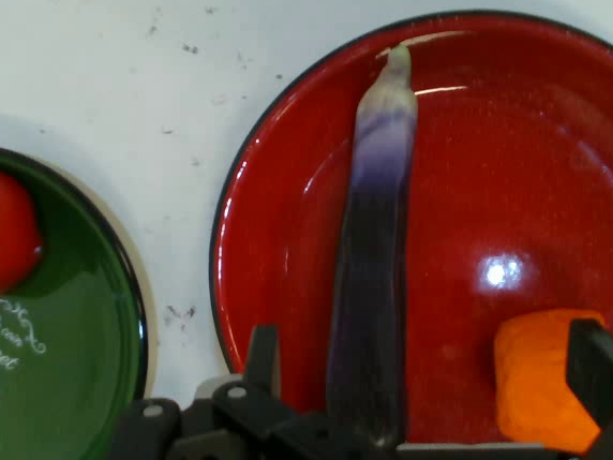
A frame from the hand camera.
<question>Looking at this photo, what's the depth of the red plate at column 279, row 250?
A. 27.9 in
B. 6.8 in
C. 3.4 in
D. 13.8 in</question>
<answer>D.</answer>
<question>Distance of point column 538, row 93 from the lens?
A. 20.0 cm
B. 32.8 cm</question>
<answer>B.</answer>
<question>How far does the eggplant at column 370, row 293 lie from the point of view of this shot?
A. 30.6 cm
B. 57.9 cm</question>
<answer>A.</answer>
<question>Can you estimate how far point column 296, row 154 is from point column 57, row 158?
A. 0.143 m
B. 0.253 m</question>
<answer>A.</answer>
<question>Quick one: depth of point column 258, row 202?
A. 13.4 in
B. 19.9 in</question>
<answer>A.</answer>
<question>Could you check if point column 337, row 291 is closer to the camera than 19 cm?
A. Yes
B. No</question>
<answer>B.</answer>
